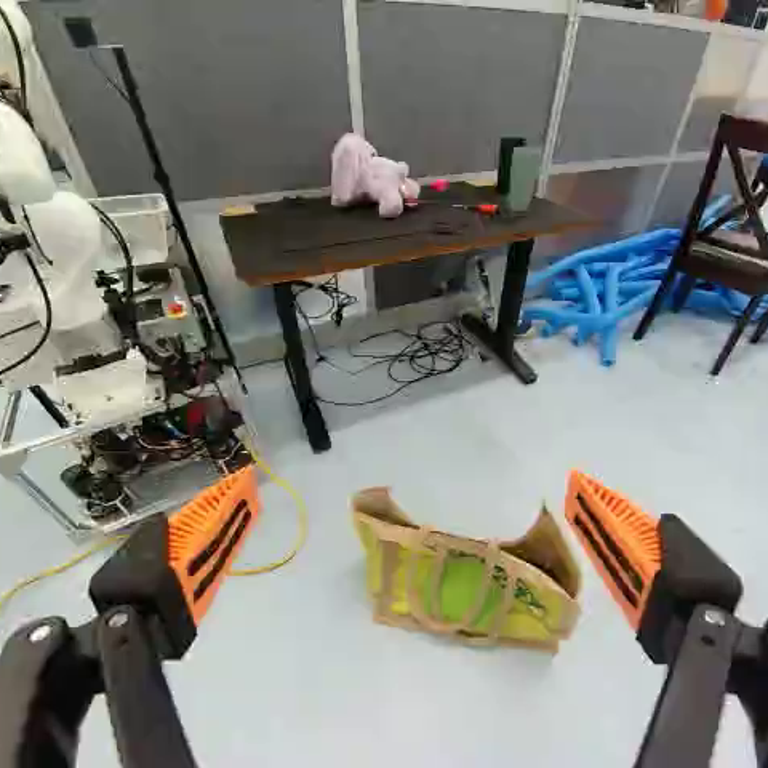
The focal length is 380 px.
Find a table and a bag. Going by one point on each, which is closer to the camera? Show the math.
Table: at (287, 244), depth ≈ 93.7 cm
Bag: at (439, 589), depth ≈ 82.0 cm
Comparison: 82.0 < 93.7
Closer: bag
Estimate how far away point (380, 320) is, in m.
1.839
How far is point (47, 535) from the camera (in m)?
1.083
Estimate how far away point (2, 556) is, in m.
1.037
